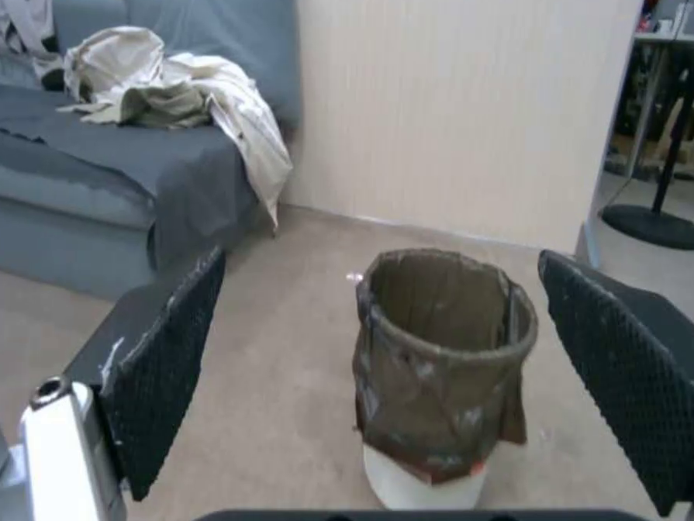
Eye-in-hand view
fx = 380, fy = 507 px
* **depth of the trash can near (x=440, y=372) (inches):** 17.7
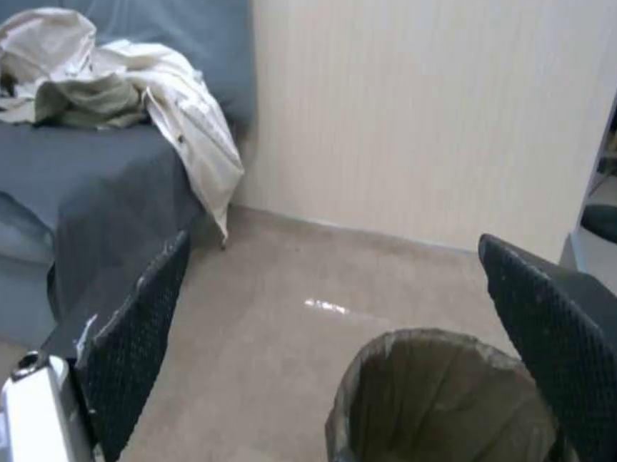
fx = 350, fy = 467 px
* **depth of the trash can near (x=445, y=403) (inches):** 16.4
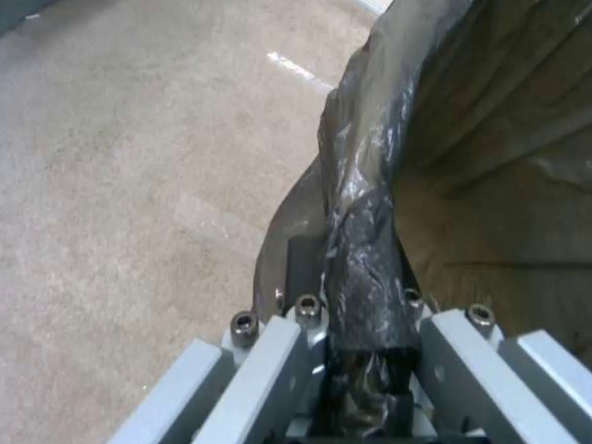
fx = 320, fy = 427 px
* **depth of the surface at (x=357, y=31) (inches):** 37.1
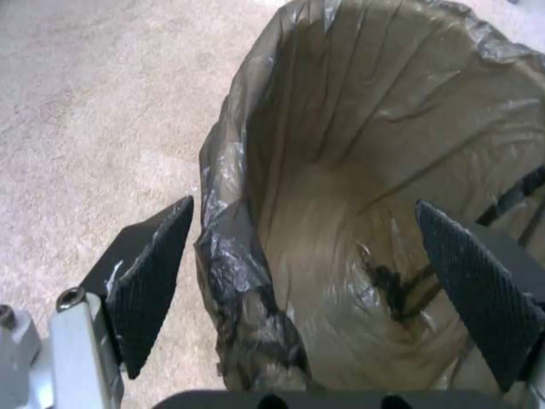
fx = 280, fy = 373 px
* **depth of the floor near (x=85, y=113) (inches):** 15.5
